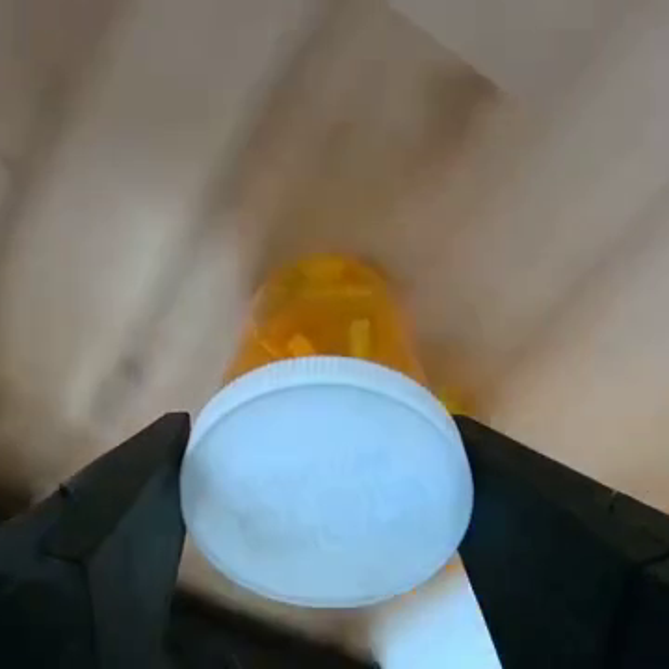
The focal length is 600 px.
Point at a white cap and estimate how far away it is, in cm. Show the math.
Position in the image: (327, 485)
Edge pixels: (181, 482), (471, 482)
Size in the image = 471 − 181 = 290 px
True size ≈ 4.3 cm
Depth = focal length × true size / size in the image = 600 × 4.3 / 290 = 8.9 cm
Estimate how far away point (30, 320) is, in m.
0.167
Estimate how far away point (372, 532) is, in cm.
9.0
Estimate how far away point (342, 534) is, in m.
0.090
